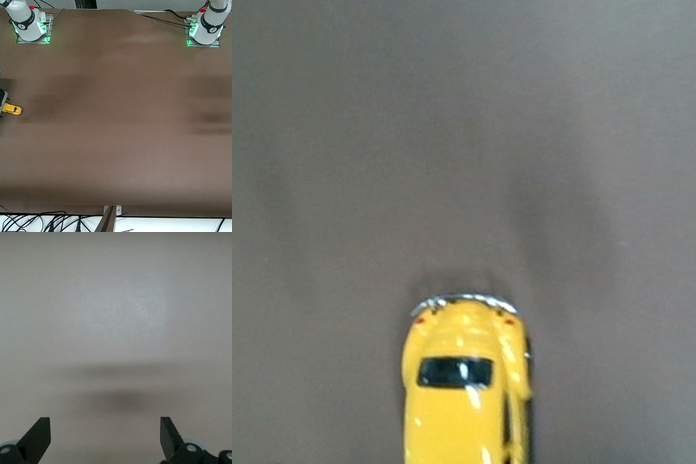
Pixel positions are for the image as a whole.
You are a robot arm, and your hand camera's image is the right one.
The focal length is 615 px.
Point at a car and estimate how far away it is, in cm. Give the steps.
Pixel: (465, 455)
Edges: (404, 442), (531, 437)
Apparent size = √((531 - 404)² + (442 - 437)²) = 127 px
Actual size ≈ 4.1 cm
Depth = focal length × actual size / apparent size = 615 × 4.1 / 127 = 19.9 cm
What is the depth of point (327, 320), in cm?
23.8
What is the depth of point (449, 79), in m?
0.221
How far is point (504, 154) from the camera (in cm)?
22.1
